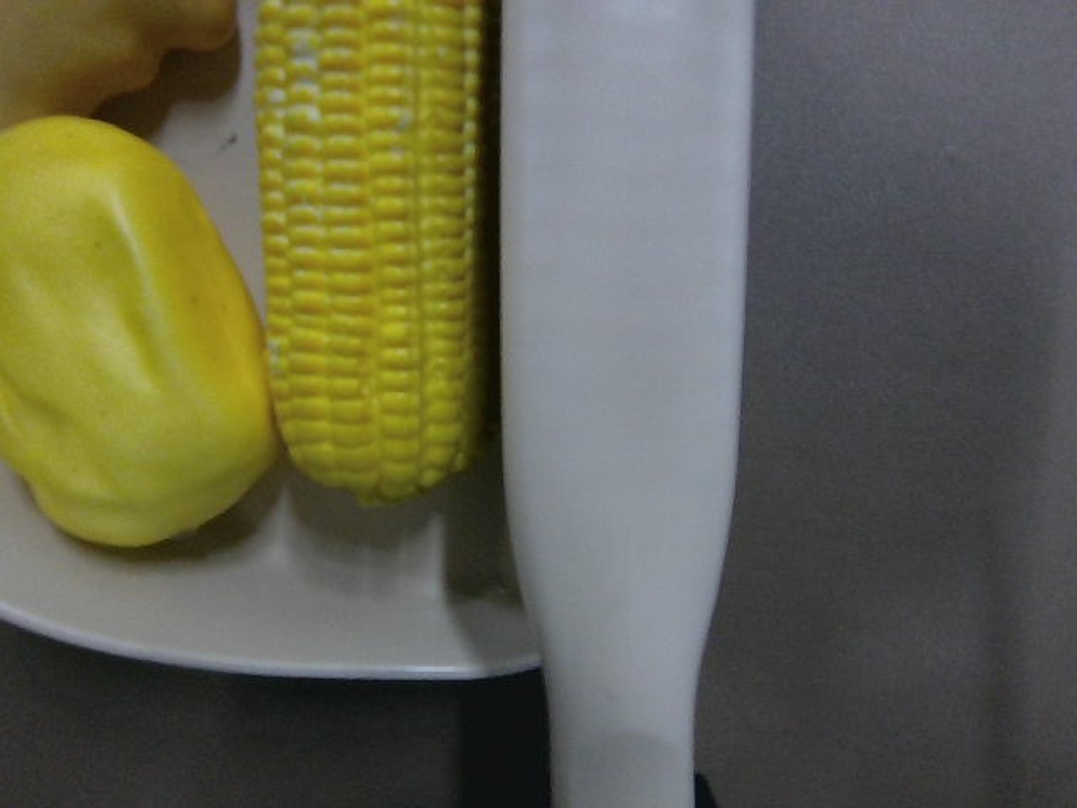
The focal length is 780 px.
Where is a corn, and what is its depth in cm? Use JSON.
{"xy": [367, 93], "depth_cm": 14.1}
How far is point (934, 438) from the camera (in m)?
0.188
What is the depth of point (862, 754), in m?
0.193
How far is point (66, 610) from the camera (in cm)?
16.7
